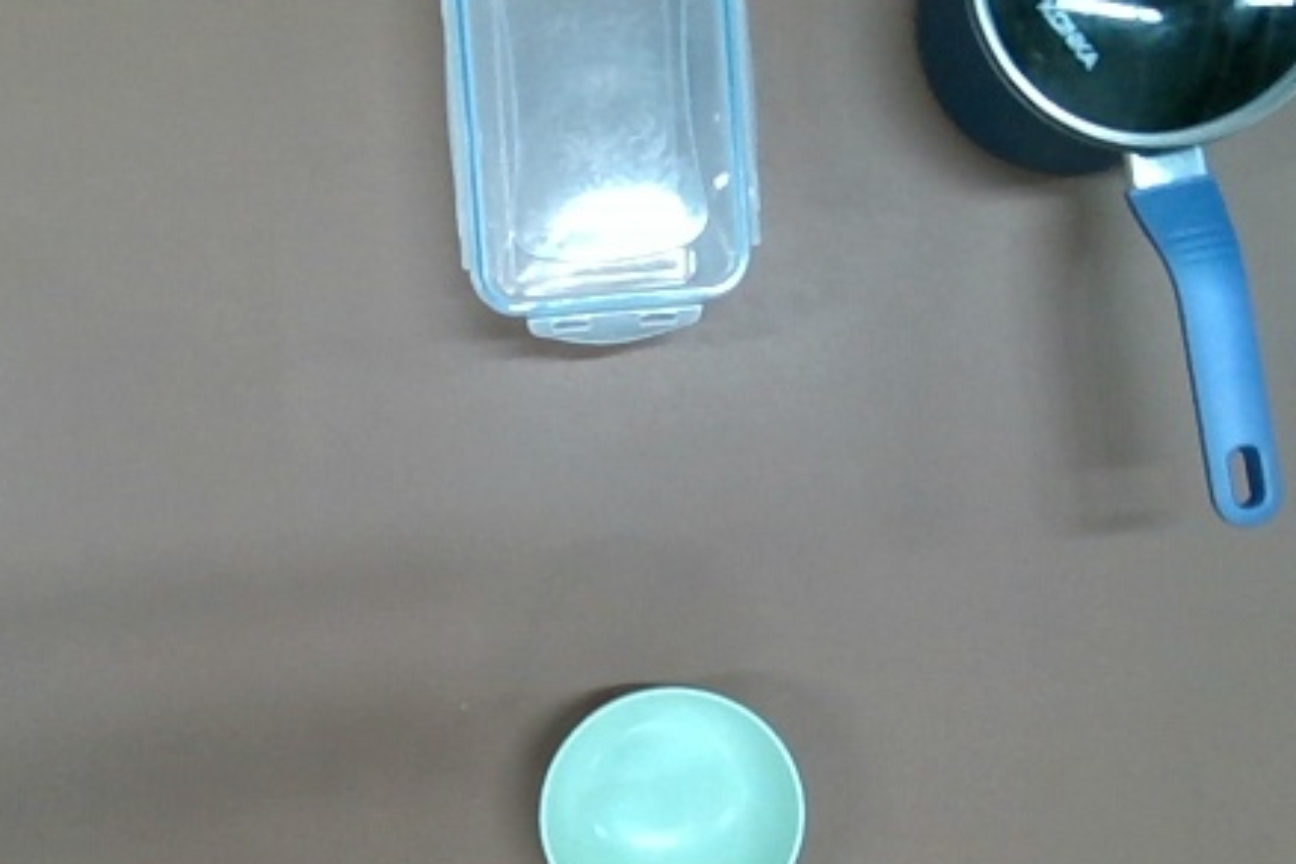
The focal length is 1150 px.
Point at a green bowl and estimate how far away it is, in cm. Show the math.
Pixel: (676, 815)
Edges: (540, 815), (806, 815)
Apparent size = 806 − 540 = 266 px
Physical size ≈ 13.9 cm
Distance from the camera = focal length × physical size ÷ apparent size = 1150 × 13.9 ÷ 266 = 60.1 cm
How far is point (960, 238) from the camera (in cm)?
59.9
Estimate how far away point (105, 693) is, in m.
0.64
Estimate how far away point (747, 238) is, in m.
0.55
